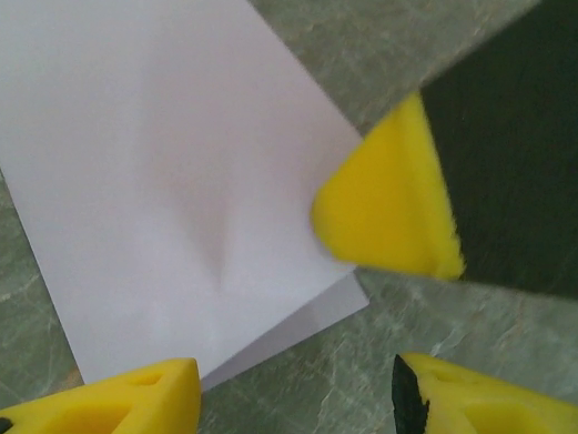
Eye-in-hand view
| closest between the surface at 335,245 and the surface at 524,416 | the surface at 524,416 |
| closest between the surface at 120,23 and the surface at 534,170 | the surface at 534,170 |
| sensor-to-surface at 429,93 distance | 79 mm |
| real distance the surface at 120,23 to the surface at 428,426 | 183 mm |
| real distance the surface at 568,220 to the surface at 534,170 | 9 mm |
| camera depth of the surface at 428,426 | 68 mm |
| estimated depth of the surface at 568,220 | 68 mm |
| dist the surface at 335,245 to the surface at 524,416 | 50 mm |
